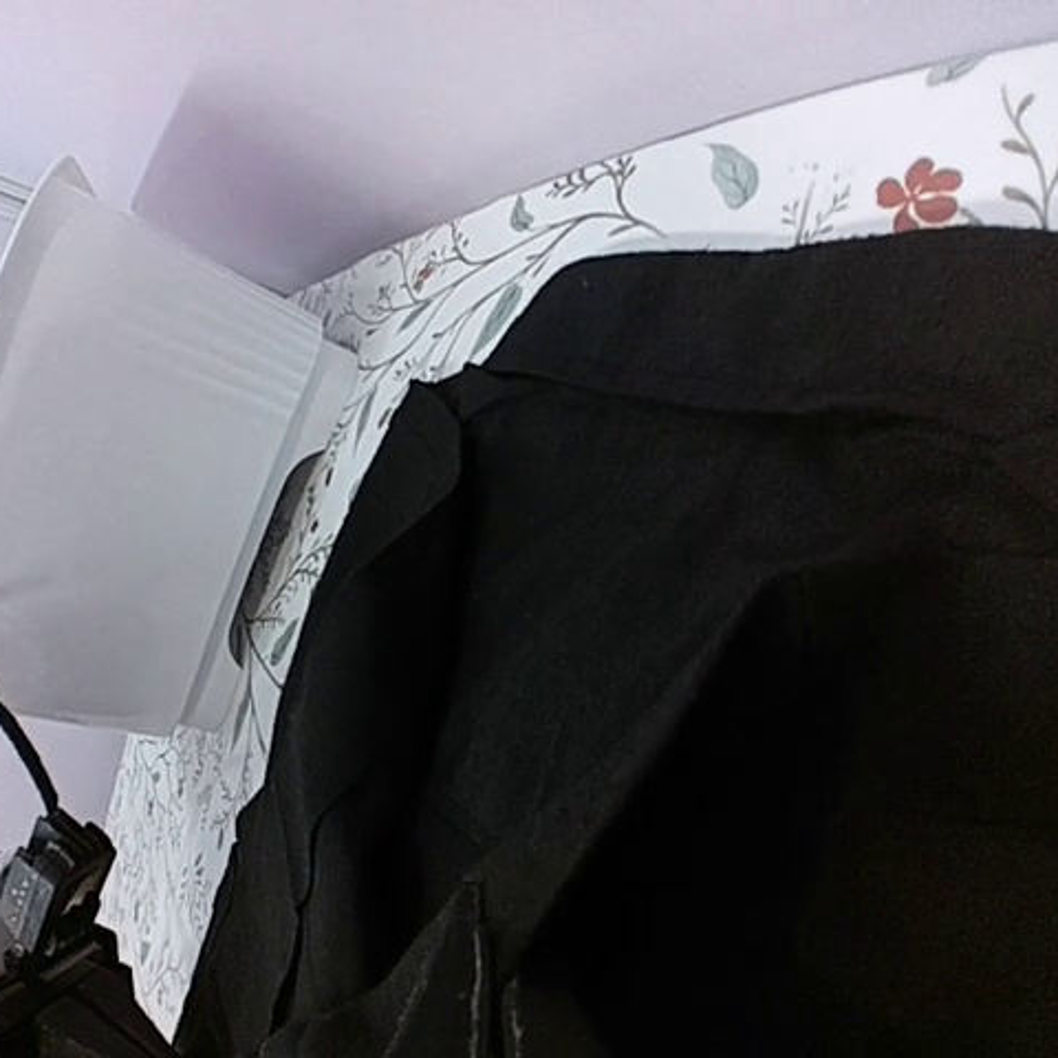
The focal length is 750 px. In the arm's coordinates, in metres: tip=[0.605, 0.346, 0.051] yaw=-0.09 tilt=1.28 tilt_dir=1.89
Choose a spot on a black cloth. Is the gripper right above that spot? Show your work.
Black cloth: at (732, 706)
Going straight down, the gripper lands at: (642, 914)
Gap right in the image: about 0.029 m
Gap up in the image: about 0.025 m
Image right, in the arm's axes = (cos(yaw), sin(yaw)) = (cos(-0.09), sin(-0.09)) = (0.996, -0.090)
Image up, in the arm's axes = (-sin(yaw), cos(yaw)) = (0.090, 0.996)
Move = gap right * image right + gap up * image up = 0.029 * (0.996, -0.090) + 0.025 * (0.090, 0.996) = (0.031, 0.022) m
Target = tip + move = (0.605, 0.346) + (0.031, 0.022) = (0.636, 0.368) m
Distance to move = sqrt(0.031^2 + 0.022^2) = 0.038 m
Lined up (within 0.02 m)? 0.038 >= 0.02, so no
